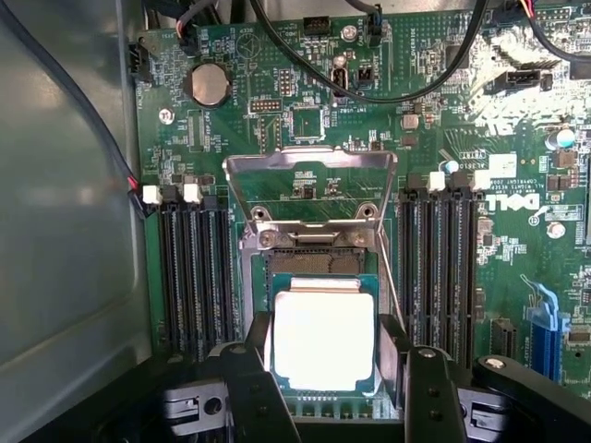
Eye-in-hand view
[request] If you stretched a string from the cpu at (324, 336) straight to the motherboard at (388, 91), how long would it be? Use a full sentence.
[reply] The segment joining the cpu at (324, 336) and the motherboard at (388, 91) has a length of 12.1 cm.
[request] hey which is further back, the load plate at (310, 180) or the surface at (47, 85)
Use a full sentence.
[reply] Of the load plate at (310, 180) and the surface at (47, 85), the one sitting further away is the load plate at (310, 180).
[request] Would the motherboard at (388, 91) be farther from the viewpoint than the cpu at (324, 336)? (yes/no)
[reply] Yes.
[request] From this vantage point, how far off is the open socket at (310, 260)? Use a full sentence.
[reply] The depth at the open socket at (310, 260) is 18.6 cm.
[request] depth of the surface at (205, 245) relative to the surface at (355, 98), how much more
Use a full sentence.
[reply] With the surface at (355, 98) set to zero depth, the surface at (205, 245) sits at 2.6 cm.
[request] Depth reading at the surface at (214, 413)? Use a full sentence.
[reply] In camera coordinates, the surface at (214, 413) has a depth of 9.8 cm.
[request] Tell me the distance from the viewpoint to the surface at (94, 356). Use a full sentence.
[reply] Seen from the camera, the surface at (94, 356) lies at a depth of 15.7 cm.
